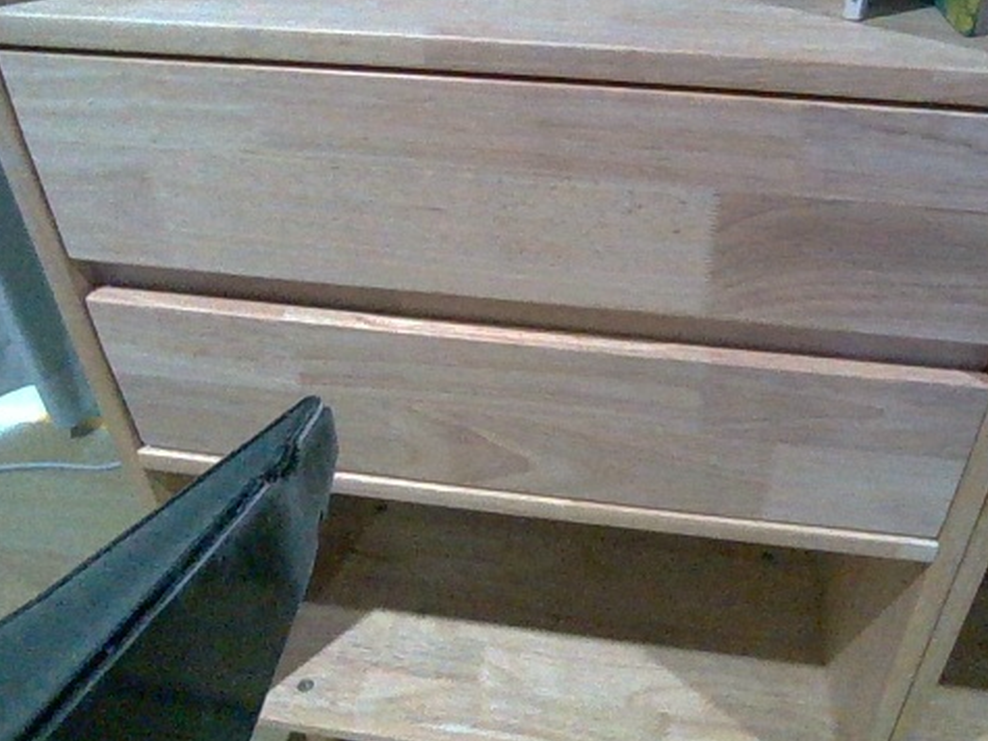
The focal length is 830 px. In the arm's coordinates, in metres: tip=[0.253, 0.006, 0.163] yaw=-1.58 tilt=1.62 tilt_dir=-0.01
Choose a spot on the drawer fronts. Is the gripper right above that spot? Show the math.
Drawer fronts: at (527, 198)
Where the gripper would land: (637, 701)
Gap right in the image ≈ -0.037 m
Gap up in the image ≈ 0.317 m
Image right, in the arm's axes = (cos(yaw), sin(yaw)) = (cos(-1.58), sin(-1.58)) = (-0.009, -1.000)
Image up, in the arm's axes = (-sin(yaw), cos(yaw)) = (1.000, -0.009)
Move = gap right × image right + gap up × image up = -0.037 × (-0.009, -1.000) + 0.317 × (1.000, -0.009) = (0.317, 0.034) m
New position = tip + move = (0.253, 0.006) + (0.317, 0.034) = (0.570, 0.040) m
Length of the move = √(0.317² + 0.034²) = 0.319 m
Lined up (within 0.02 m)? 0.319 ≥ 0.02, so no
